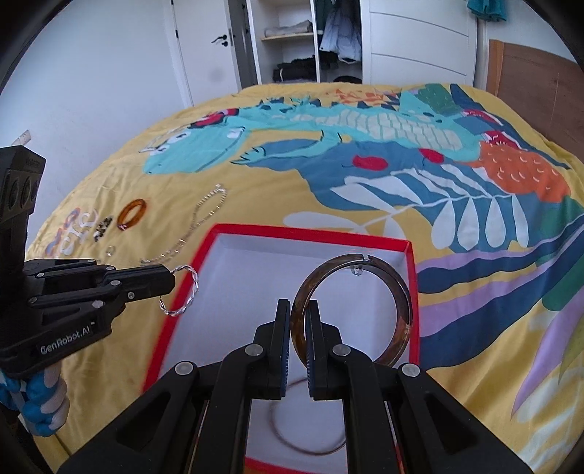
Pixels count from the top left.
(1) How far from the camera would you say the spot at pixel (236, 90) is in centimetres?
Solution: 145.0
(2) Compared with the spot at pixel (322, 356), is the spot at pixel (137, 250) farther from the camera? (yes/no)
Solution: Yes.
(3) Could you tell me how far apart the spot at pixel (322, 356) and the spot at pixel (405, 209) really are in centimetres?
Solution: 24.4
(4) Kindly provide the distance between the spot at pixel (236, 90) and the spot at pixel (122, 248). Use centimetres.
Solution: 174.4
(5) Which is at less depth: the spot at pixel (405, 209) or the spot at pixel (340, 123)?
Solution: spot at pixel (405, 209)
(6) Which is closer to the camera if you compare the spot at pixel (251, 167) and the spot at pixel (122, 248)?
Solution: spot at pixel (122, 248)
(7) Could you work out the distance between the spot at pixel (340, 123) and the spot at pixel (137, 250) in centimetres?
Solution: 50.1
